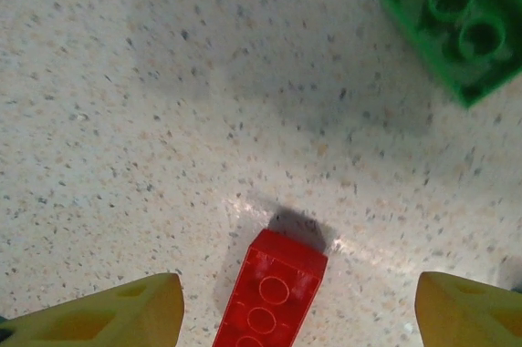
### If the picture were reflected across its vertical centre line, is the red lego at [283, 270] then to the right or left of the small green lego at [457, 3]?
right

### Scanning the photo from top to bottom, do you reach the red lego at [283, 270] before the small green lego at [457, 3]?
no

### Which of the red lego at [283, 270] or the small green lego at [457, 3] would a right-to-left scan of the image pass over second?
the red lego

